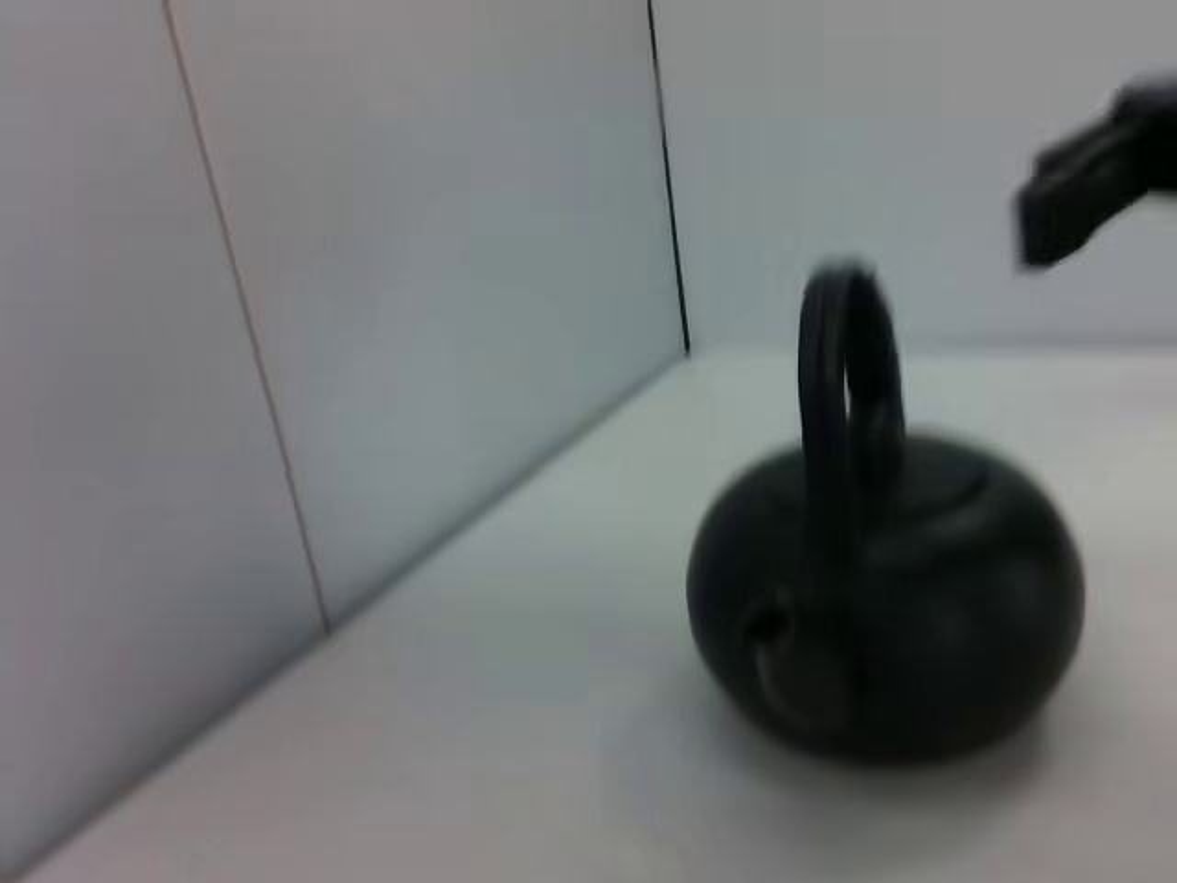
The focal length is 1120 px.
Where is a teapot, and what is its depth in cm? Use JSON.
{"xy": [887, 617], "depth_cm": 33.7}
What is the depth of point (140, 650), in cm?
45.7
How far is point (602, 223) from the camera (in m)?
0.735
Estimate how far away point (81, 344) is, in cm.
42.4
